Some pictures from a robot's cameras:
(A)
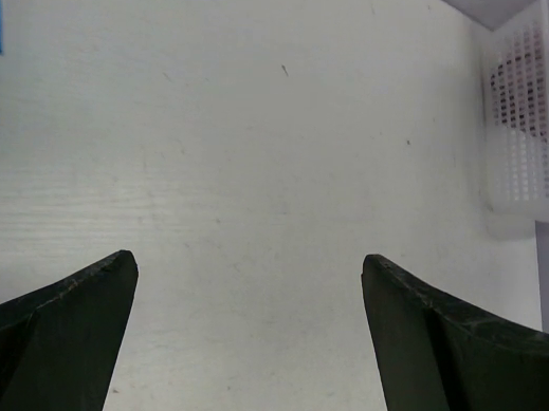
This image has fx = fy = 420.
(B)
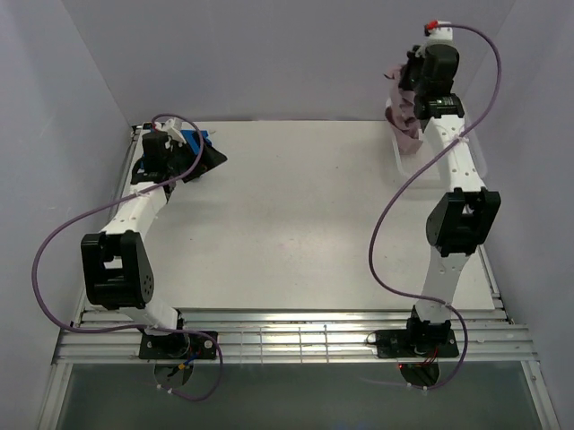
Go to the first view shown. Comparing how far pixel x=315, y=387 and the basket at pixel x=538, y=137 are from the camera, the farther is the basket at pixel x=538, y=137.
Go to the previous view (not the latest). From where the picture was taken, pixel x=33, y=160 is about 0.259 meters away.
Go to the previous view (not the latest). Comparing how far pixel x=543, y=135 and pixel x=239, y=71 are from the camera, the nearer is pixel x=239, y=71.
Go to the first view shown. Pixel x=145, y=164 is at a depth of 0.306 meters.
